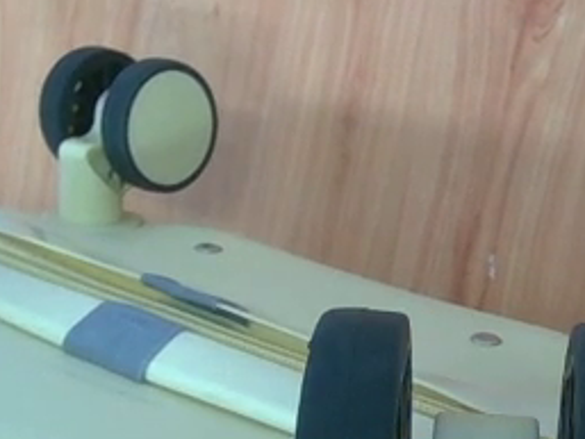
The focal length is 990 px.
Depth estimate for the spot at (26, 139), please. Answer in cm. 60.6
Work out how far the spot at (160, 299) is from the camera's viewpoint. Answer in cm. 32.2
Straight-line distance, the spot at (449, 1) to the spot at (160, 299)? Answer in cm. 20.6
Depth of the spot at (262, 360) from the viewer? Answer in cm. 27.8
